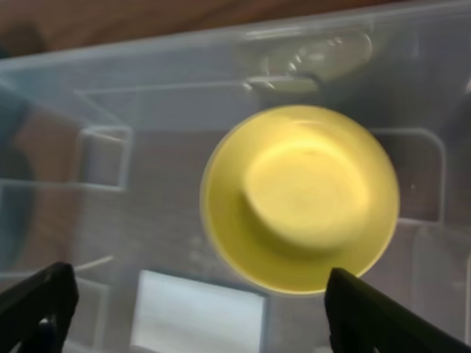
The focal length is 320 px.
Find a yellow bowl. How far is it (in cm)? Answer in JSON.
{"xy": [300, 194], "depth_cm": 19.4}
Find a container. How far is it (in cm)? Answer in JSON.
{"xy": [84, 130], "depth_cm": 37.9}
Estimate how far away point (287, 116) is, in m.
0.198
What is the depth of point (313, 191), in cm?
19.1
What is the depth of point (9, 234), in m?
0.406
